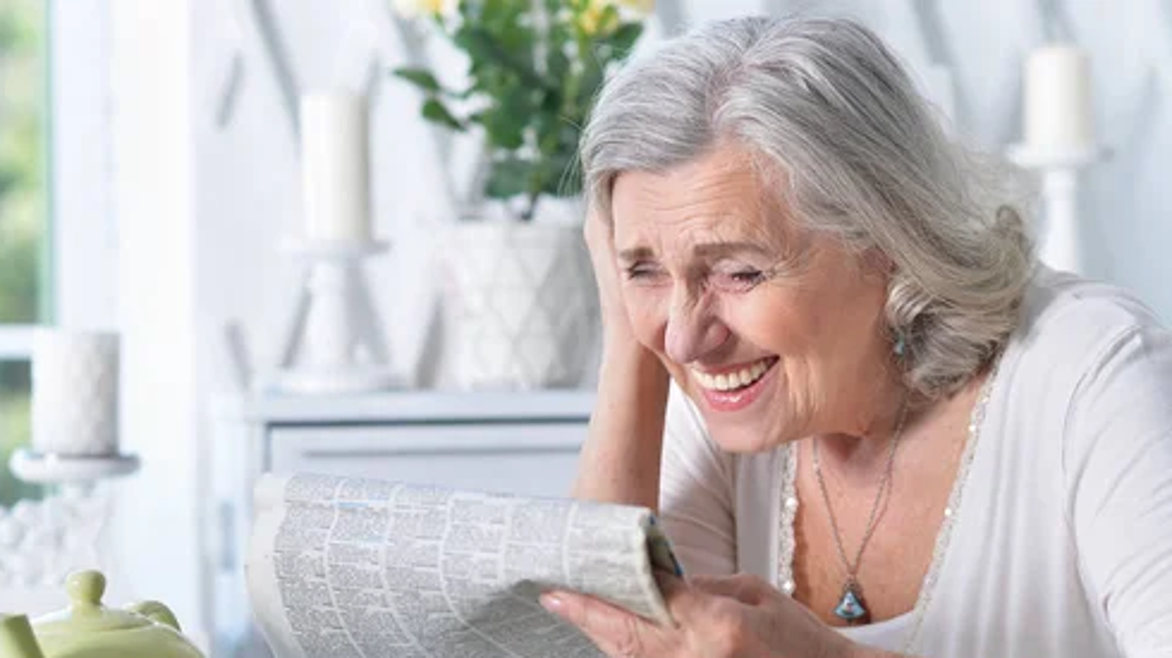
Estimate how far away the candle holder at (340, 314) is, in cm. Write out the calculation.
Edge pixels: (339, 251), (339, 393)
Actual size ≈ 13.1 cm
Size in pixels = 393 − 251 = 142 px
Focal length ≈ 3700 px
Depth = focal length × actual size ÷ size in pixels = 3700 × 13.1 ÷ 142 = 341.3 cm
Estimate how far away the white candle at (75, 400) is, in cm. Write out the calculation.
Edge pixels: (75, 329), (75, 456)
Actual size ≈ 11.2 cm
Size in pixels = 456 − 329 = 127 px
Depth = focal length × actual size ÷ size in pixels = 3700 × 11.2 ÷ 127 = 326.3 cm
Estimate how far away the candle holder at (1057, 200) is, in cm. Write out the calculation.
Edge pixels: (1060, 147), (1060, 270)
Actual size ≈ 12.3 cm
Size in pixels = 270 − 147 = 123 px
Depth = focal length × actual size ÷ size in pixels = 3700 × 12.3 ÷ 123 = 370.0 cm
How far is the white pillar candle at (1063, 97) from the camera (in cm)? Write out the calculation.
Edge pixels: (1059, 42), (1058, 150)
Actual size ≈ 10.5 cm
Size in pixels = √((1059 − 1058)² + (150 − 42)²) = 108 px
Depth = focal length × actual size ÷ size in pixels = 3700 × 10.5 ÷ 108 = 359.7 cm
